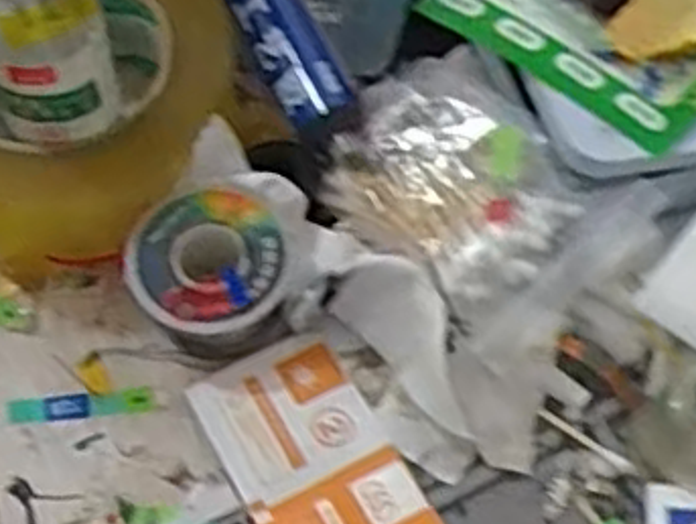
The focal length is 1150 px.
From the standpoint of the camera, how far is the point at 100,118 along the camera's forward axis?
0.37m

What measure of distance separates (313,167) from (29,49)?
0.368 ft

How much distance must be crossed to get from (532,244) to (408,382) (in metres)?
0.06

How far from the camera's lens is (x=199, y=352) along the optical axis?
38.8 centimetres

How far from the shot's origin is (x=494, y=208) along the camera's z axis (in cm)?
37.2

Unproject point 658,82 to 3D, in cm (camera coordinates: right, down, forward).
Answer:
(10.1, -5.8, 38.2)

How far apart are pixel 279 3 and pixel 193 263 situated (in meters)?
0.10

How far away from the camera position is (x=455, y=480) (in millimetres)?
364

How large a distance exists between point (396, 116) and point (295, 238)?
58 millimetres

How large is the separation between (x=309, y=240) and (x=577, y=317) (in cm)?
9.2

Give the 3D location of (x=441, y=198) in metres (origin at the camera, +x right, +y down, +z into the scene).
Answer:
(0.030, -0.021, 0.381)

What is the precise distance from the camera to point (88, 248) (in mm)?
399

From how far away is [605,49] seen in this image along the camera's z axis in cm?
38.6

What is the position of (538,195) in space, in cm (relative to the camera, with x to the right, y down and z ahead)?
(6.1, -2.1, 37.4)

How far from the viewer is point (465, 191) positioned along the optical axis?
1.237 ft

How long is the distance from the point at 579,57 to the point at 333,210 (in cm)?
9.7

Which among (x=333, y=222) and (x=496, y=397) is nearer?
(x=496, y=397)

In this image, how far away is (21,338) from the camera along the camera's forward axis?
392 mm

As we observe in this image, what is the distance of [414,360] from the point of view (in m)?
0.37
